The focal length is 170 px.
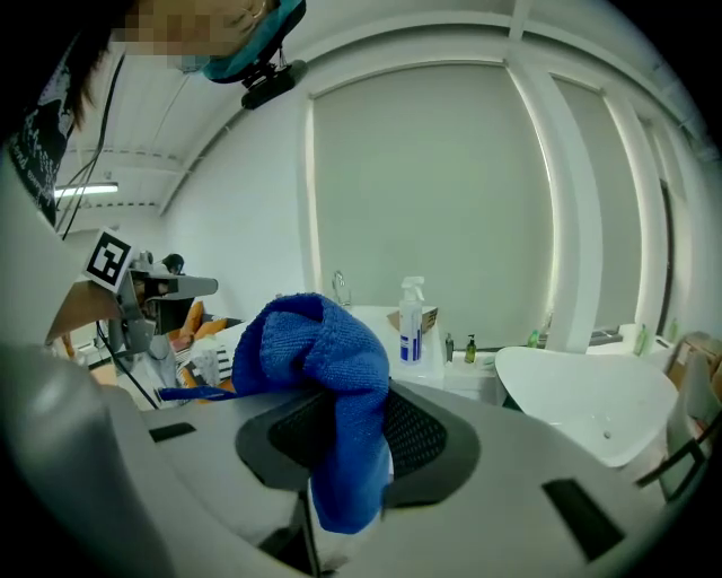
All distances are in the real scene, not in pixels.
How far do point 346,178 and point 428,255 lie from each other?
0.735 meters

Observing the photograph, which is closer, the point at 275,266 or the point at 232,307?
the point at 275,266

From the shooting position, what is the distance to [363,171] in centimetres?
96.1

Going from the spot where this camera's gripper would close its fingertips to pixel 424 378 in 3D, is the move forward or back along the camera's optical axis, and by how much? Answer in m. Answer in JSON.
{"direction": "forward", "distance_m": 0.273}

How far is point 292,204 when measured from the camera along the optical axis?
1012mm

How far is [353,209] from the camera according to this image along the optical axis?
1.039m

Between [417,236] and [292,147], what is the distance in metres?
1.087

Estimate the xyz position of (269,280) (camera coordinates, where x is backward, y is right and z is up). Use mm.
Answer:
(-1195, -690, 109)

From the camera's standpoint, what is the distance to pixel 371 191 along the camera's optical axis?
97.6 centimetres

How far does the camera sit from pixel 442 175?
820 mm

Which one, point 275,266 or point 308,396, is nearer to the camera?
point 308,396

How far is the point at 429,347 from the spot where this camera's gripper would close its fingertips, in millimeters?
502

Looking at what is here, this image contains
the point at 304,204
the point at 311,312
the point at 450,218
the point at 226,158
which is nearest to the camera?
the point at 311,312

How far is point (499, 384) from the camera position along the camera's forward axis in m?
0.463

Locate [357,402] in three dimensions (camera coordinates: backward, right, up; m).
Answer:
(-0.077, -0.002, -0.054)

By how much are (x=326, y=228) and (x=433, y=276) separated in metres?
0.776

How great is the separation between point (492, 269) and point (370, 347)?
1.095 metres

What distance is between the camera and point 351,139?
93.3cm

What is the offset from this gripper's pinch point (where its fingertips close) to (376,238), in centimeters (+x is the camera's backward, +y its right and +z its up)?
(-92.7, 10.6, 40.5)

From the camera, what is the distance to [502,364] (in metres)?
0.528

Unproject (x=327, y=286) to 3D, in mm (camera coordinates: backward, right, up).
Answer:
(-1215, -236, 63)

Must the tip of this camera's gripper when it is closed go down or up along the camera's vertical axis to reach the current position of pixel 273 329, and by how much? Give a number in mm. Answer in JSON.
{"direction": "up", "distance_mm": 35}

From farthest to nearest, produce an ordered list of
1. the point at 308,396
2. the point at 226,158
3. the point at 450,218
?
the point at 226,158 > the point at 450,218 > the point at 308,396

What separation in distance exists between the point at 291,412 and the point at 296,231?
1150 millimetres

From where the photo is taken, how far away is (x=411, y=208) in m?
0.925

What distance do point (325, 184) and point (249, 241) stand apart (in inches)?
29.48

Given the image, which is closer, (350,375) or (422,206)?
(350,375)
